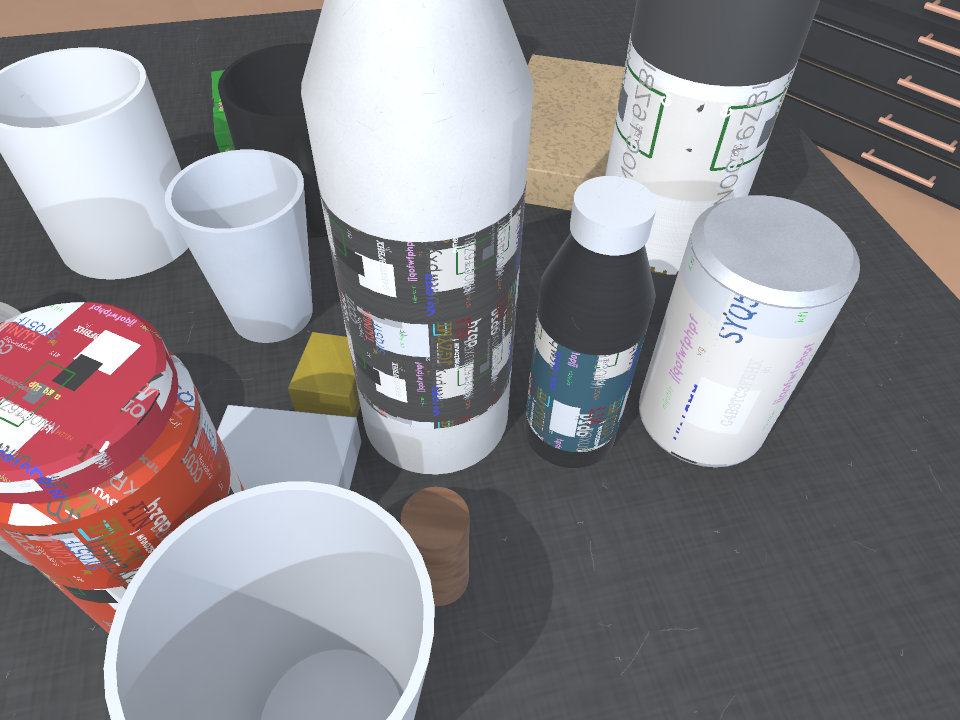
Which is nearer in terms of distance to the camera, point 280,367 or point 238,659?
point 238,659

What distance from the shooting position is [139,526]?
20.6 cm

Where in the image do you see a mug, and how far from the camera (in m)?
[92, 160], 0.379 m

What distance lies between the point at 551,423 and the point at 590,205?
11.5cm

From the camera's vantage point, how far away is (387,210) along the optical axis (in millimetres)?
230

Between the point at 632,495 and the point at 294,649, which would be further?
the point at 632,495

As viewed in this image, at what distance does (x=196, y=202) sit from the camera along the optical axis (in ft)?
1.223

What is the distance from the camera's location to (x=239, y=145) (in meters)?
0.428

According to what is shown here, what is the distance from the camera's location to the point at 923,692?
29.2 cm

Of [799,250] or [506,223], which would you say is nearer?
[506,223]

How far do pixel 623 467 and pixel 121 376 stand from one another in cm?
24.0

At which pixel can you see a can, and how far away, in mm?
(743,325), 280 mm

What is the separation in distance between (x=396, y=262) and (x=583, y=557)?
16.6 cm

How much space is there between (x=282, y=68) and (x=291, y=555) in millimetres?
341

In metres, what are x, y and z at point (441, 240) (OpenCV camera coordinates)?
(-0.013, -0.040, 0.239)

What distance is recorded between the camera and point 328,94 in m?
0.213

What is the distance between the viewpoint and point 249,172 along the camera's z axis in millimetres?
381

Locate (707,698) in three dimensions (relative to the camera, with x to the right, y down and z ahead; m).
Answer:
(0.092, 0.137, 0.289)

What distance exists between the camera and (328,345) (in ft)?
1.230
